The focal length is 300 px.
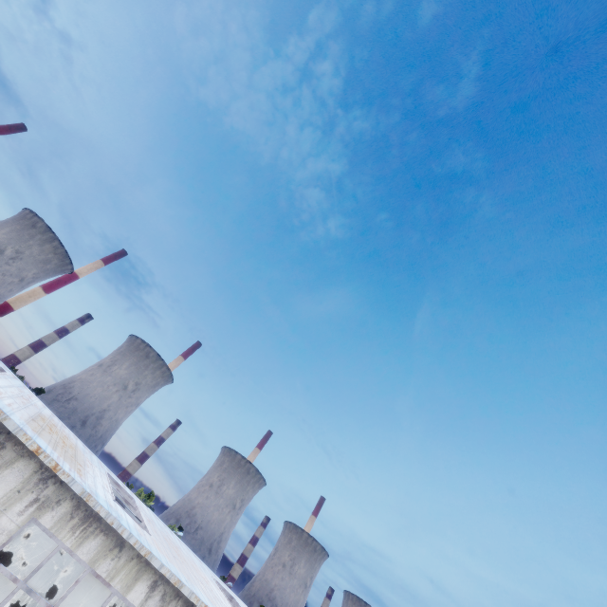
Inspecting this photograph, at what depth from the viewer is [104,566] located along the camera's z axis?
8.95m

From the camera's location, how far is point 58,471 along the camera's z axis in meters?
8.55

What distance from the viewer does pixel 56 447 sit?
998 centimetres

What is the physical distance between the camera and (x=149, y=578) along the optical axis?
9539 millimetres

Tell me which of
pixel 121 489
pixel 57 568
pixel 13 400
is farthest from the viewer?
pixel 57 568

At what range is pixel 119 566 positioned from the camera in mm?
9148

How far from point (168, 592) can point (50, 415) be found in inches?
367

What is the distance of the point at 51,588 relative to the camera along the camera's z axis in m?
19.0

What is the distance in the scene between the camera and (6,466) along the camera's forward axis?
8.22 meters

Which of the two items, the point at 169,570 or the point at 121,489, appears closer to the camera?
the point at 169,570

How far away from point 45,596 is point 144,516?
43.9ft

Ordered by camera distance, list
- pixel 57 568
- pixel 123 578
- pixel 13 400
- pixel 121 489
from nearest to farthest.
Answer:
1. pixel 123 578
2. pixel 13 400
3. pixel 121 489
4. pixel 57 568

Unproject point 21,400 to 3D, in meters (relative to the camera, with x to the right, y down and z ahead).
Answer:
(-10.40, 3.58, 11.19)

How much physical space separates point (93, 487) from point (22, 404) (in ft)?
13.6

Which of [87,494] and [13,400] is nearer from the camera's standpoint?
[87,494]

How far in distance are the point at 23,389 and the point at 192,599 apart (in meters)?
11.2

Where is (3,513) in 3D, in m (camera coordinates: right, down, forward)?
(-7.88, 5.52, 7.97)

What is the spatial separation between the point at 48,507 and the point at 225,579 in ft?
195

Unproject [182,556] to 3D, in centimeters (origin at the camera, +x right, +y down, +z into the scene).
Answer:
(-539, 1126, 1352)

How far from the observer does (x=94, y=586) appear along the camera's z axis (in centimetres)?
2023

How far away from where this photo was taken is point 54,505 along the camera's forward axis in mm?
8617

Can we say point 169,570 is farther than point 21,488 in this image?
Yes

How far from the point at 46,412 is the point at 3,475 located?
6841 millimetres
